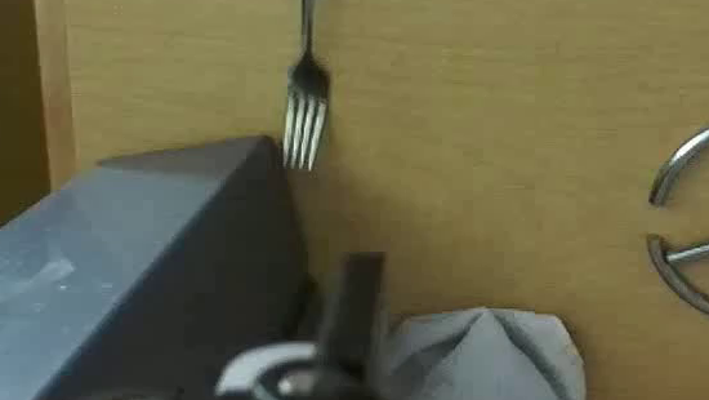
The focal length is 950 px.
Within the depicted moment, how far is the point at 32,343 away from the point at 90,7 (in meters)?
0.26

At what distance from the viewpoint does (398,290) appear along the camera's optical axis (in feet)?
1.96

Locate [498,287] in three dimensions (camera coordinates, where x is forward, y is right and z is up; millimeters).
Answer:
(582, 90, -54)

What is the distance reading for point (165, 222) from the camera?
0.46m

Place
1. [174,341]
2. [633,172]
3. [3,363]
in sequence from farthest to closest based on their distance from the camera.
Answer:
[633,172] → [174,341] → [3,363]

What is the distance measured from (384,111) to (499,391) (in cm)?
18.8

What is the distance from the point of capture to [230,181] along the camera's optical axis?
503 millimetres

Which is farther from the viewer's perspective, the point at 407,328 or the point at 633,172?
the point at 407,328

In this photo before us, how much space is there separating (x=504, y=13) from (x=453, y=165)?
9.7cm

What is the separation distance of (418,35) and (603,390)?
259 millimetres

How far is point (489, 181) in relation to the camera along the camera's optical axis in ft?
1.81

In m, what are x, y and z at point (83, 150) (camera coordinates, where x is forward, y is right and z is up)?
(0.598, -0.163, 0.031)

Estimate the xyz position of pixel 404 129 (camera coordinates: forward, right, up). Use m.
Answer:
(0.548, 0.029, 0.041)

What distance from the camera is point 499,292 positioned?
1.912ft

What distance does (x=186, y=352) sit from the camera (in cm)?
42.8

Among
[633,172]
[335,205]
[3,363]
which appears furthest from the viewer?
[335,205]

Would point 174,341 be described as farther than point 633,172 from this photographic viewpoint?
No

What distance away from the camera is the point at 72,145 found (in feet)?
1.96

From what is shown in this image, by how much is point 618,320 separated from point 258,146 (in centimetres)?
24.3

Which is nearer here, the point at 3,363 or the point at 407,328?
the point at 3,363

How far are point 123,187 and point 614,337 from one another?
0.30 metres

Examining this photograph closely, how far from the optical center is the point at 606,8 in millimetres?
492

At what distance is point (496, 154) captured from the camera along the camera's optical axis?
0.54 metres
